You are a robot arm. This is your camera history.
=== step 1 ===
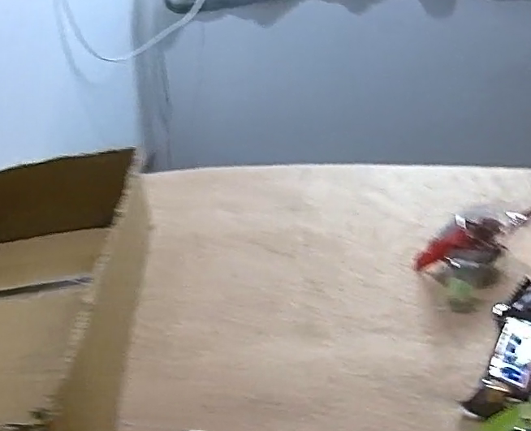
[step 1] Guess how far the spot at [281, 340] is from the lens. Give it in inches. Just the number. 10.4
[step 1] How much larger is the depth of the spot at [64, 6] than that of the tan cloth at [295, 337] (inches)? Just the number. 10.6
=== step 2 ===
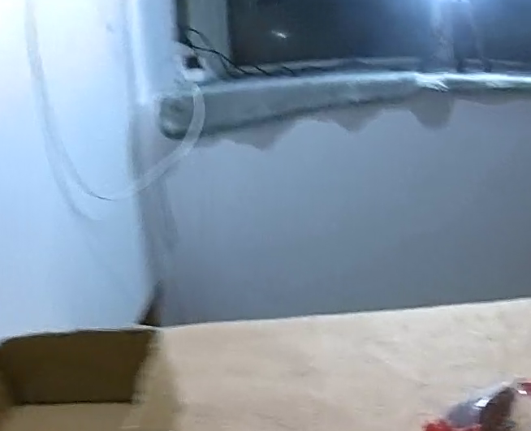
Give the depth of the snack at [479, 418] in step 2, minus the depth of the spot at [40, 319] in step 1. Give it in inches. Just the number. -1.7
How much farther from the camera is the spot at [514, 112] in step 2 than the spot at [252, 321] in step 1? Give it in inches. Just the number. 19.2
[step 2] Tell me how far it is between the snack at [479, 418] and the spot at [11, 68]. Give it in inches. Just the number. 20.2
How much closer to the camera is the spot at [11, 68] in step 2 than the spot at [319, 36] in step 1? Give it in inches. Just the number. 13.6
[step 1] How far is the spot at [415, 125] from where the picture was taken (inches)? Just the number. 33.4
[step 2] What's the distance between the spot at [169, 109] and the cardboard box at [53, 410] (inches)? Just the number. 21.7
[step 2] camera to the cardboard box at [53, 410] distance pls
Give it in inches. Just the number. 14.0
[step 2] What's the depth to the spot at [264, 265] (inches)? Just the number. 34.5
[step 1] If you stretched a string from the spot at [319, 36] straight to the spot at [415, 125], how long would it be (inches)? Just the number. 9.0
